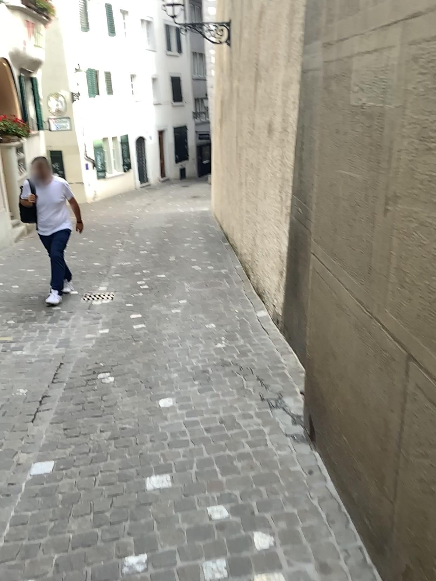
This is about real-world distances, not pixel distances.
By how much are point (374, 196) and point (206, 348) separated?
2.65 m

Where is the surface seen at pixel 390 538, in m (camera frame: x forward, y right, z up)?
(1.77, 0.54, -0.78)

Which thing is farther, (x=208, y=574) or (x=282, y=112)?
(x=282, y=112)

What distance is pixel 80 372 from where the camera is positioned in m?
4.02

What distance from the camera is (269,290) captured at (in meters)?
4.86

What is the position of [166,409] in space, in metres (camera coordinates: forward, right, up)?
(3.30, -0.30, -0.70)

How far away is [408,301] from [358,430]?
689mm

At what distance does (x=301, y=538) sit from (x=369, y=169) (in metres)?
1.38

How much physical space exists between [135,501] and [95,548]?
308mm

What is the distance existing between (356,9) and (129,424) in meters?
2.33

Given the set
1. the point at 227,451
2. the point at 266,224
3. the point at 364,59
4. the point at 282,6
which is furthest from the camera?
the point at 266,224

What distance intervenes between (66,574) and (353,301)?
4.73 feet

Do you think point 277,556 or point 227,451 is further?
point 227,451

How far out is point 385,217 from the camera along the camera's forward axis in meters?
1.72

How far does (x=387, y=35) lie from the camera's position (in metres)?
1.63

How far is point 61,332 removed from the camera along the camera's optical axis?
496cm

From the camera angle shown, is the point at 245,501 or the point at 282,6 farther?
the point at 282,6

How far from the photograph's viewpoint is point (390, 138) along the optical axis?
164cm

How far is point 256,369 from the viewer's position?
379 cm

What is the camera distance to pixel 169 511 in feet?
7.68

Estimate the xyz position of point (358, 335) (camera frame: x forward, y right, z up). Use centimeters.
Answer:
(202, 51, -16)

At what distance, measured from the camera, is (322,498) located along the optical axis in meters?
2.34

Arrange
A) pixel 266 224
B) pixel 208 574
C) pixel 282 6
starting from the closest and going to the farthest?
pixel 208 574 < pixel 282 6 < pixel 266 224
